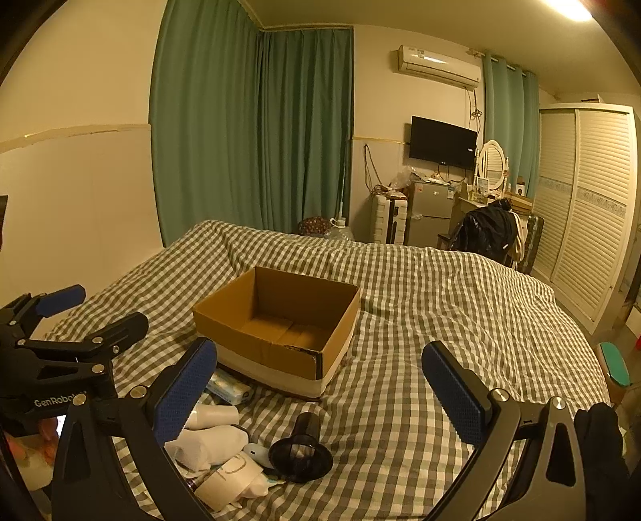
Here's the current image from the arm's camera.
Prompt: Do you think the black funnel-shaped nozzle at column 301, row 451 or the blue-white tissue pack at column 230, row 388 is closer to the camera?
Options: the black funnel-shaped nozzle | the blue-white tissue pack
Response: the black funnel-shaped nozzle

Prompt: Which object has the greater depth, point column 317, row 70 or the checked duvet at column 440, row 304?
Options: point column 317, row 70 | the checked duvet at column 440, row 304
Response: point column 317, row 70

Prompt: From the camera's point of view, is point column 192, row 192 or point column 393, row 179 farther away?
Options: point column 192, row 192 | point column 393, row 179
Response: point column 393, row 179

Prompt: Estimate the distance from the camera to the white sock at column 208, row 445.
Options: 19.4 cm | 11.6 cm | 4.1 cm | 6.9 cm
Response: 19.4 cm

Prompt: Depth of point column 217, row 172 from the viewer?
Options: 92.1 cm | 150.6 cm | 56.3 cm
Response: 150.6 cm

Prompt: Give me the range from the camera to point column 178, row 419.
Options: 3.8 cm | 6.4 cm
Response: 6.4 cm

